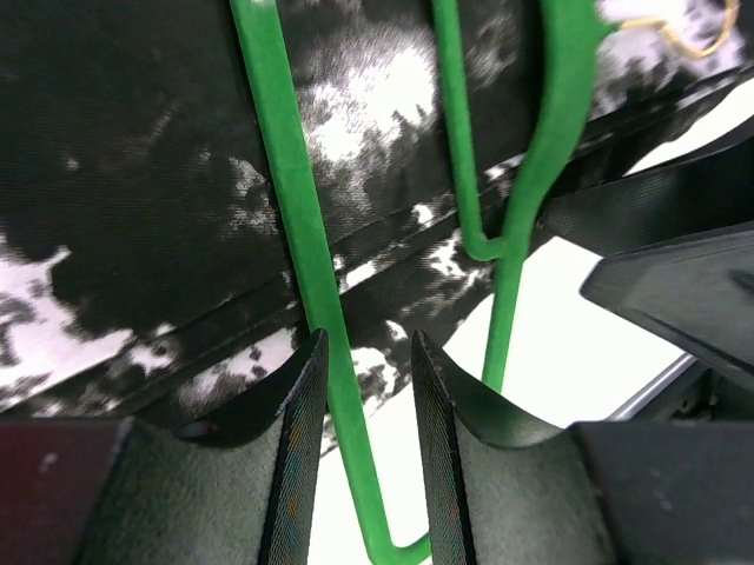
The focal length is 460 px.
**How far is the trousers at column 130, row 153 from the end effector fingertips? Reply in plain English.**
About 87mm.

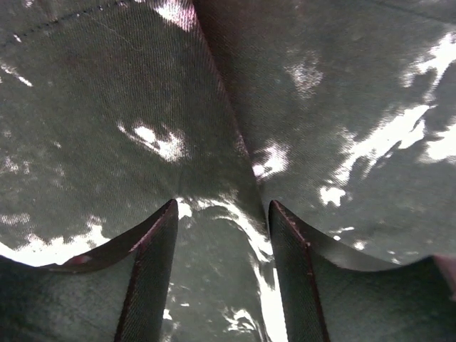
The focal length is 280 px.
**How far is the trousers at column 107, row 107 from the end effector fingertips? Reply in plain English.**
About 74mm.

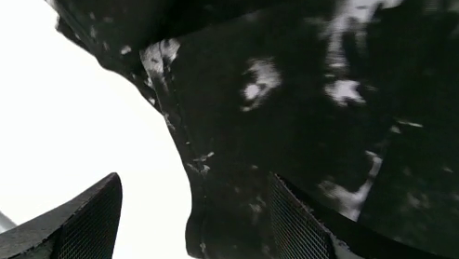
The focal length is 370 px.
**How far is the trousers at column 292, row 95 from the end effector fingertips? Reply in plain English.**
About 84mm.

